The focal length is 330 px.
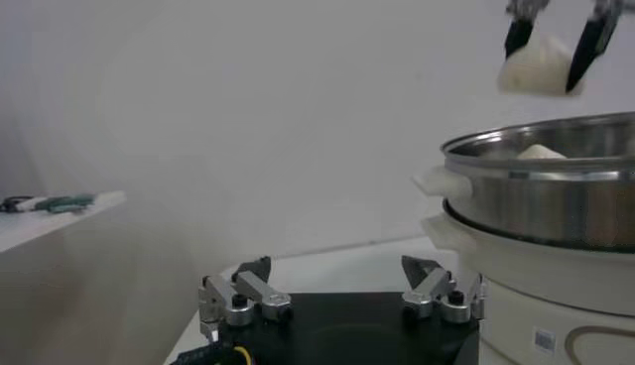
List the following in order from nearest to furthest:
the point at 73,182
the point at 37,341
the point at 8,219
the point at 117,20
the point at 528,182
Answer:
1. the point at 528,182
2. the point at 8,219
3. the point at 117,20
4. the point at 73,182
5. the point at 37,341

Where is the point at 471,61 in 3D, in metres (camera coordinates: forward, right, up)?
(0.614, 0.287, 0.234)

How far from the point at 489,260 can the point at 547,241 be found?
0.059 meters

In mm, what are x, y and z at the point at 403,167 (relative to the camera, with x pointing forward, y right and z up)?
(658, 167, 37)

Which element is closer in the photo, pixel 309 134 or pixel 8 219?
pixel 8 219

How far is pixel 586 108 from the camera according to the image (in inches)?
25.47

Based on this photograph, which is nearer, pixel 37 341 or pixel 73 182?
pixel 73 182

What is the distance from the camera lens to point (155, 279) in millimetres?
703

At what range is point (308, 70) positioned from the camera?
2.011 ft

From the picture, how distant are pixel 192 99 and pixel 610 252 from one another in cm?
63.4

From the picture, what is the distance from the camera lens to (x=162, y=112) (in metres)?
0.625

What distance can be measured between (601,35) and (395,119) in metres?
0.384

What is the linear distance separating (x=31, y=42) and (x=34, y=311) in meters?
0.560

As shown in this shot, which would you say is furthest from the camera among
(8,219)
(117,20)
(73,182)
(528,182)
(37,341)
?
(37,341)

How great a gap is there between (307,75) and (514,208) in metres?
0.450

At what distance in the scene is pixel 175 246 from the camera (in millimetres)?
687

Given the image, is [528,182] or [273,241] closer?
[528,182]

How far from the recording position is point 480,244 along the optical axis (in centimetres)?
31.4

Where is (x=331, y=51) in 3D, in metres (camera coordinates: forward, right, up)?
(0.606, 0.021, 0.250)

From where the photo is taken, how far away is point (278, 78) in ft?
2.019

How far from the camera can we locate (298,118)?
632mm

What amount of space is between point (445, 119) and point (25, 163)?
0.838 meters

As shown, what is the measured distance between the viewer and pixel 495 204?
0.292m
